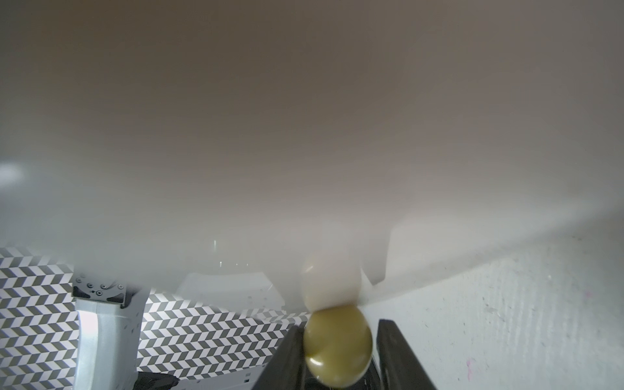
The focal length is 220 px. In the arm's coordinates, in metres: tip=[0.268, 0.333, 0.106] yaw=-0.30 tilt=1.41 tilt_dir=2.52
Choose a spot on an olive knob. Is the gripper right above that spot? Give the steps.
Olive knob: pixel (337, 345)
Spot straight below the gripper: (523, 303)
Gap right in the picture ~ 0.020 m (measured parallel to the ground, though from here the point appears left of the landing spot)
Gap up in the picture ~ 0.008 m (measured parallel to the ground, though from here the point appears below the landing spot)
Picture right, in the arm's axes = (cos(yaw), sin(yaw)) = (cos(-0.30), sin(-0.30)) = (0.955, -0.296)
Picture up, in the arm's axes = (-sin(yaw), cos(yaw)) = (0.296, 0.955)
Move = gap right * picture right + gap up * picture up = 0.020 * (0.955, -0.296) + 0.008 * (0.296, 0.955) = (0.021, 0.002) m
Goal = tip + move = (0.268, 0.333) + (0.021, 0.002) = (0.289, 0.335) m
Distance to move = sqrt(0.021**2 + 0.002**2) = 0.021 m
Lined up (within 0.02 m)? 0.021 >= 0.02, so no
